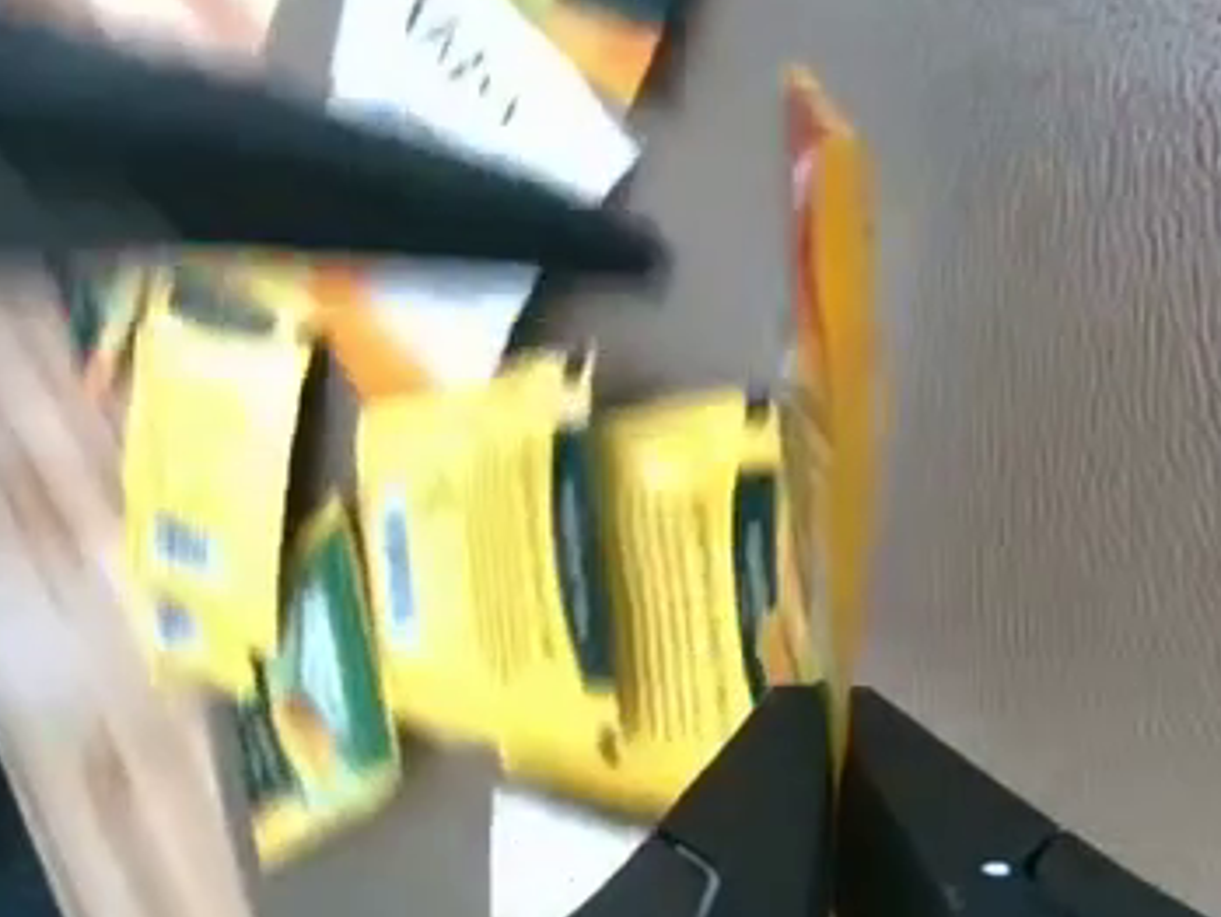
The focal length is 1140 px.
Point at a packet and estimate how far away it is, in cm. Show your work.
Position in the image: (474, 456)
Endpoints: (471, 391), (498, 750)
Span in the image = sqrt((498 - 471)^2 + (750 - 391)^2) = 360 px
Actual span ≈ 6.4 cm
Depth = focal length * actual span / span in the image = 1140 * 6.4 / 360 = 20.3 cm
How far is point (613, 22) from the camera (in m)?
0.176
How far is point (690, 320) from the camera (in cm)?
17.6
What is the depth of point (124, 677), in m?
0.343
